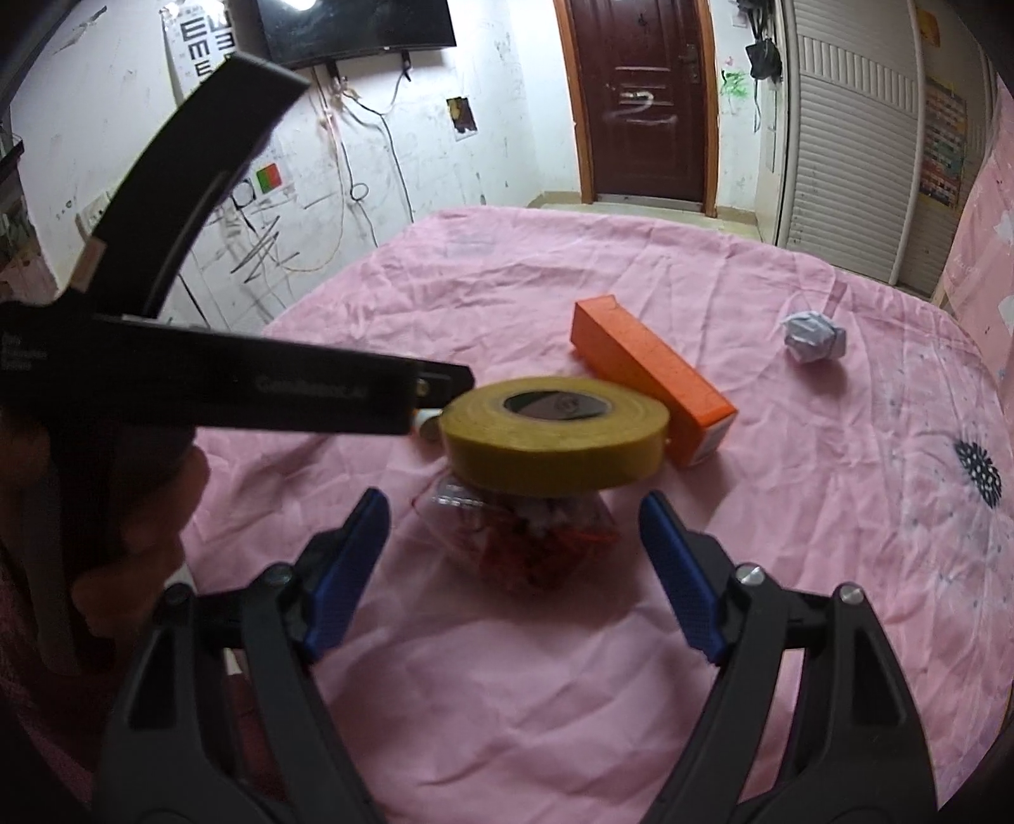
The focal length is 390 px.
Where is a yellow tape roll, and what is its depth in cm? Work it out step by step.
Pixel: (530, 436)
Edges: (443, 437), (665, 437)
Apparent size = 665 - 443 = 222 px
Physical size ≈ 6.6 cm
Distance from the camera = focal length · physical size / apparent size = 390 · 6.6 / 222 = 11.6 cm
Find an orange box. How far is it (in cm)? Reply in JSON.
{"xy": [621, 350], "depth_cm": 16.1}
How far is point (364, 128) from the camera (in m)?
1.026
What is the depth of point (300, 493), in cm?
16.1
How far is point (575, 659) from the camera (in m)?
0.099
